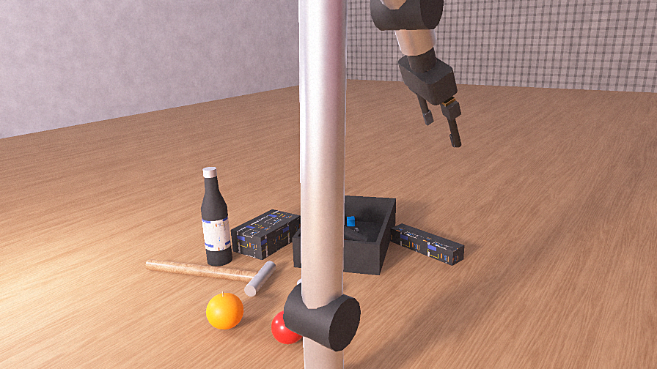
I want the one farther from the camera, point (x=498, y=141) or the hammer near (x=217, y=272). point (x=498, y=141)
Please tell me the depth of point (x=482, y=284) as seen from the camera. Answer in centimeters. about 102.0 cm
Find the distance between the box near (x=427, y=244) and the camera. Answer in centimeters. about 114.1 cm
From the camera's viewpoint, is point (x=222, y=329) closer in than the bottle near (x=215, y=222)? yes
